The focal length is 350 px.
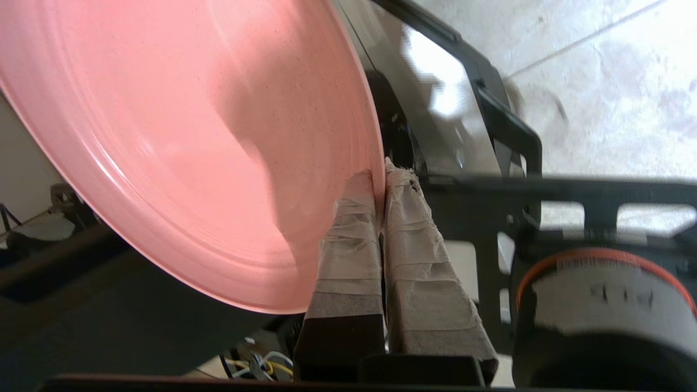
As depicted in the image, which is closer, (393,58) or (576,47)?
(393,58)

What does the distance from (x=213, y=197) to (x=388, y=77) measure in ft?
0.938

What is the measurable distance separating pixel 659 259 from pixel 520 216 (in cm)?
7.5

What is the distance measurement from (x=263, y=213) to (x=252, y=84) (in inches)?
2.97

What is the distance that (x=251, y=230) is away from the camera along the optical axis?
0.699 feet

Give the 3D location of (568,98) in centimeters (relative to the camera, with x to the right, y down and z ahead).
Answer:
(35.5, -16.3, 56.5)

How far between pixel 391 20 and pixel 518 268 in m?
0.294

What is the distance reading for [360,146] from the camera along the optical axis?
0.144 meters

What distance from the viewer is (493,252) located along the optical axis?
257 mm

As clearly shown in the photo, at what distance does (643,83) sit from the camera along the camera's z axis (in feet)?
1.691

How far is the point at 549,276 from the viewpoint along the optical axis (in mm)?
212

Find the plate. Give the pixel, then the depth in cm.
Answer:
[179,142], 20.2 cm

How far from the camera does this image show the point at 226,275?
0.685 ft

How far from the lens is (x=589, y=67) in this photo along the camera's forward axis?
53.1 centimetres

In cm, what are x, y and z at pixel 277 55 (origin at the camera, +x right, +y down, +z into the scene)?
(-3.1, -6.1, 14.8)

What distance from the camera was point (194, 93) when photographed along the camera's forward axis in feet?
0.605

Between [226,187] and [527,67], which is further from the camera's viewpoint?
[527,67]

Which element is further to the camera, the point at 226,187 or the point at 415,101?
the point at 415,101
